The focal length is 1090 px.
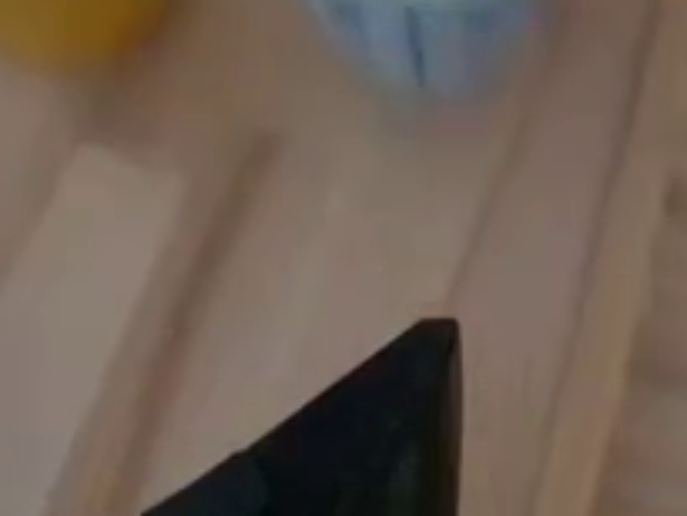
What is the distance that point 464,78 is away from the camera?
0.350 metres

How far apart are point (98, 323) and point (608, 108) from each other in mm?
181

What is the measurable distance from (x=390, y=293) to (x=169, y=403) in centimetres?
7.7

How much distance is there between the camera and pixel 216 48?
1.253 ft

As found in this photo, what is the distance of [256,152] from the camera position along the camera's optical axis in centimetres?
37.3

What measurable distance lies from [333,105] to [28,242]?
10.8 centimetres

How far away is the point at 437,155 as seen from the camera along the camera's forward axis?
0.366 m

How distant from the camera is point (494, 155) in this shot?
364 millimetres

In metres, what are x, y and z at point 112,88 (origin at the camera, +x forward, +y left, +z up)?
(0.383, 0.076, 0.058)

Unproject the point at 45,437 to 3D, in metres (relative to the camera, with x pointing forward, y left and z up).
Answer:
(0.364, 0.090, -0.055)

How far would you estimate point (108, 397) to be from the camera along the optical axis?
364mm

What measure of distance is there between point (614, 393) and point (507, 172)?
0.273 ft

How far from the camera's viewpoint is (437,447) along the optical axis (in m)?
0.089

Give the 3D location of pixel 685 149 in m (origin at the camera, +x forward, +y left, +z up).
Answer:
(0.354, -0.116, 0.037)

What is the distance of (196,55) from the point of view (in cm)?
38.2

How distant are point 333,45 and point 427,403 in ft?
0.995

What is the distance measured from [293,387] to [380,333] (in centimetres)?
3.2

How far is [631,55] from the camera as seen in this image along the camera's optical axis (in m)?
0.365
